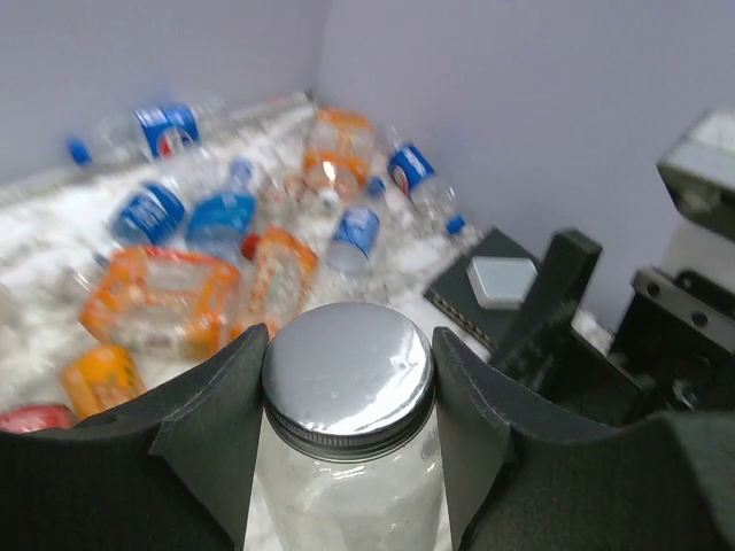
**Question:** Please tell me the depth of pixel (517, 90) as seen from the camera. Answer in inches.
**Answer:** 25.4 in

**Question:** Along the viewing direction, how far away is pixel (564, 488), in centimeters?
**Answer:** 5.2 cm

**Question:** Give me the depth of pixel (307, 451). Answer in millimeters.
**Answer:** 127 mm

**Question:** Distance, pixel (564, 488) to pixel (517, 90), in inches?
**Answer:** 27.2 in

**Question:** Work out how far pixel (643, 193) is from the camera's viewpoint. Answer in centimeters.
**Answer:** 59.8 cm

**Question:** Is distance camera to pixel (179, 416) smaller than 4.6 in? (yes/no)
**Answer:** yes

